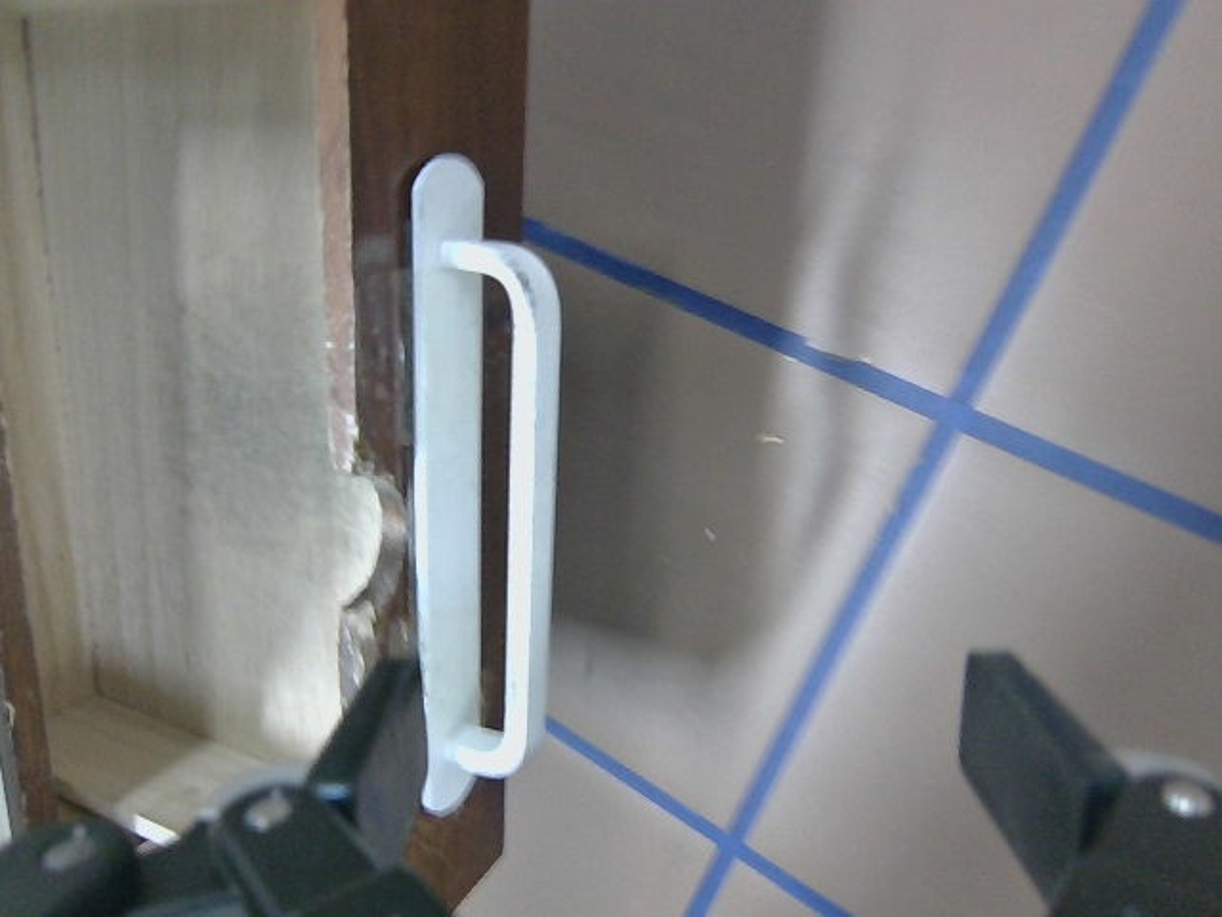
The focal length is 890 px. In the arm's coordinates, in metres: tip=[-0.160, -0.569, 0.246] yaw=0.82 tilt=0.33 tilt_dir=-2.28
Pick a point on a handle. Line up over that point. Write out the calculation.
Handle: pixel (449, 535)
Spot straight below the gripper: (844, 433)
Offset right in the picture ≈ -0.078 m
Offset up in the picture ≈ 0.003 m
Picture right, in the arm's axes = (cos(yaw), sin(yaw)) = (cos(0.82), sin(0.82)) = (0.682, 0.731)
Picture up, in the arm's axes = (-sin(yaw), cos(yaw)) = (-0.731, 0.682)
Move = offset right × picture right + offset up × picture up = -0.078 × (0.682, 0.731) + 0.003 × (-0.731, 0.682) = (-0.055, -0.055) m
Goal = tip + move = (-0.160, -0.569) + (-0.055, -0.055) = (-0.215, -0.624) m
Distance to move = √((-0.055)² + (-0.055)²) = 0.078 m
Lined up to begin with (within 0.02 m)? 0.078 ≥ 0.02, so no
